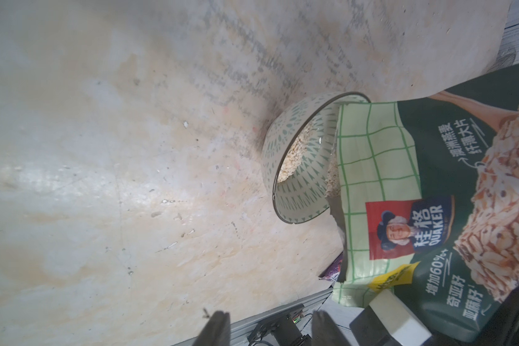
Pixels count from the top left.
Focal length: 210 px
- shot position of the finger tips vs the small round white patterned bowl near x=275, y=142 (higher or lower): lower
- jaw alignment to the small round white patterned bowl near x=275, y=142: right 0.9 centimetres, then up 5.2 centimetres
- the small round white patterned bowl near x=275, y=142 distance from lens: 15.3 centimetres
